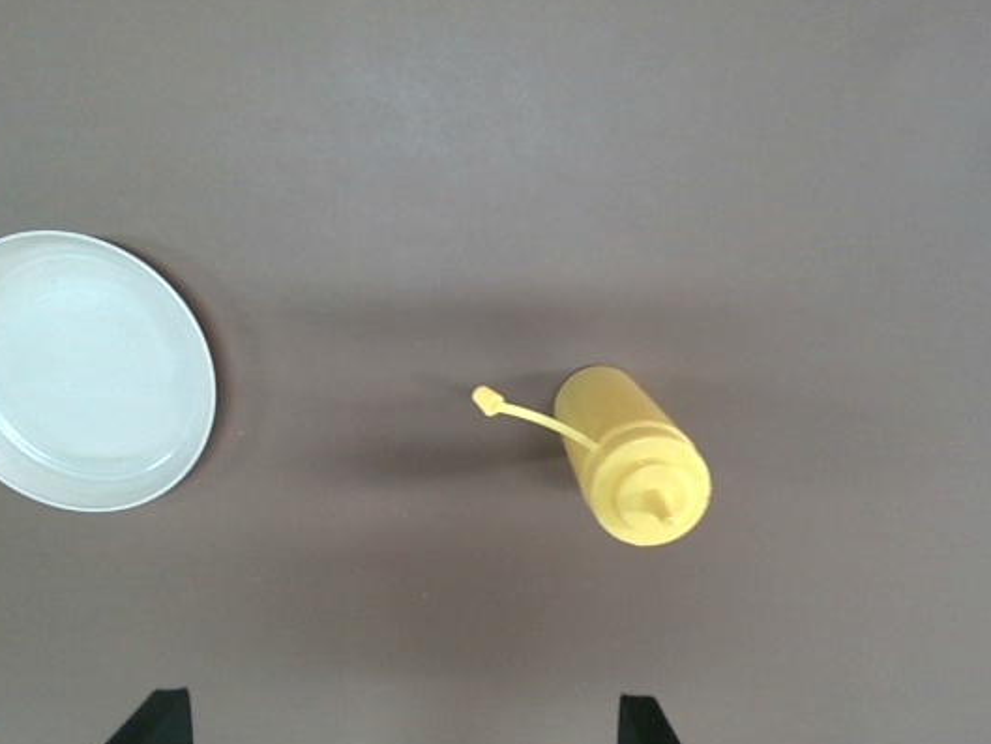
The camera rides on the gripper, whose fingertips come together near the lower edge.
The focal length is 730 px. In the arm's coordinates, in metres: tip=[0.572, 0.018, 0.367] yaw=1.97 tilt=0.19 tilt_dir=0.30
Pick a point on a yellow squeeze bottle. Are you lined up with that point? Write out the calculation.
Yellow squeeze bottle: at (639, 471)
Spot straight below the gripper: (448, 373)
Error right in the picture ≈ 0.099 m
Error up in the picture ≈ -0.016 m
Picture right, in the arm's axes = (cos(yaw), sin(yaw)) = (cos(1.97), sin(1.97)) = (-0.389, 0.921)
Picture up, in the arm's axes = (-sin(yaw), cos(yaw)) = (-0.921, -0.389)
Move = error right × picture right + error up × picture up = 0.099 × (-0.389, 0.921) + (-0.016) × (-0.921, -0.389) = (-0.024, 0.097) m
New position = tip + move = (0.572, 0.018) + (-0.024, 0.097) = (0.548, 0.115) m
Distance to move = √((-0.024)² + 0.097²) = 0.100 m
Lined up (within 0.02 m)? 0.100 ≥ 0.02, so no
